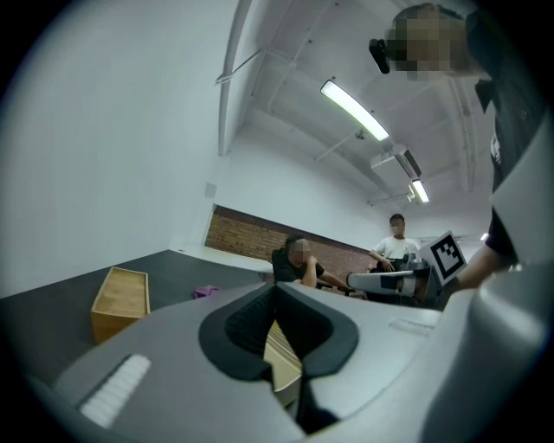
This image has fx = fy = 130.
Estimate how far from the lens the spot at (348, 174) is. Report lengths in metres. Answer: roughly 2.85 metres
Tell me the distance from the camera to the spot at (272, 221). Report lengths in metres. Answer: roughly 2.16 metres
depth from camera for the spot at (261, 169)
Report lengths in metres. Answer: roughly 2.16 metres
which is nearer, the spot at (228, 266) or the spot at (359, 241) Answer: the spot at (228, 266)
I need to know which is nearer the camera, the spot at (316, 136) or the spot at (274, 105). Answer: the spot at (274, 105)
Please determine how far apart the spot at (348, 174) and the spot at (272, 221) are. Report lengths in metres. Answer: roughly 2.27 metres
